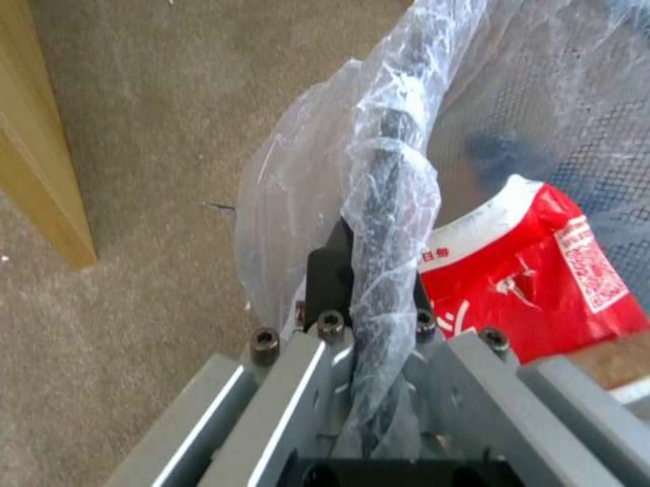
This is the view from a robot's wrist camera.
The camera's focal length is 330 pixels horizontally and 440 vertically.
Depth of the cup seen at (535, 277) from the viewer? I'd estimate 172 mm.
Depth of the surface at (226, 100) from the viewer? I'd estimate 478 mm.
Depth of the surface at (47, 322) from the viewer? I'd estimate 341 mm.
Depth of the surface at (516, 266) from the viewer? I'd estimate 175 mm.
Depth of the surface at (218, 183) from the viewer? I'd estimate 439 mm.
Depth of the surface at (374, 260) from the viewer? I'd estimate 98 mm.
